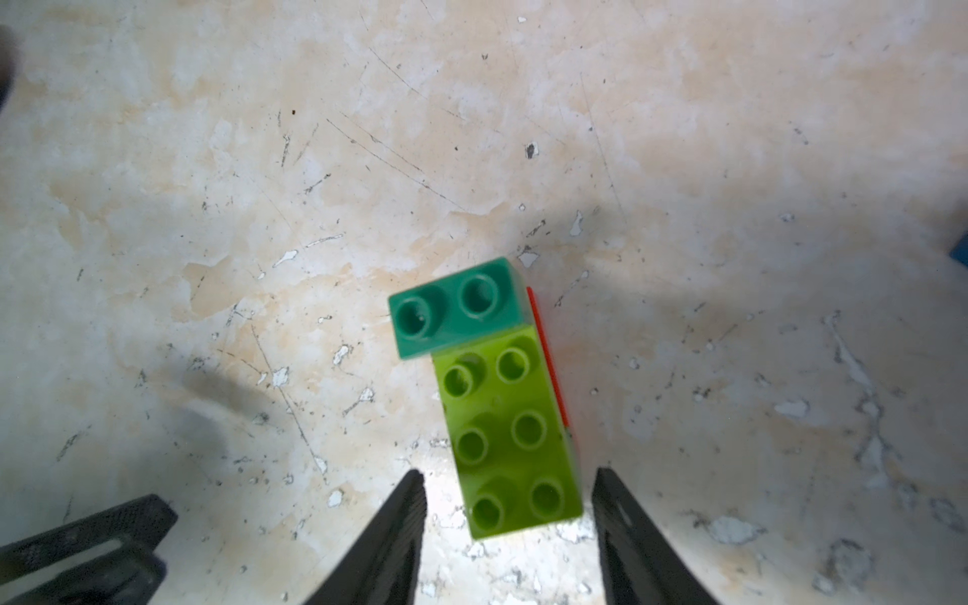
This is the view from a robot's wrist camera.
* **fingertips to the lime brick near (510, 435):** 1.9 centimeters
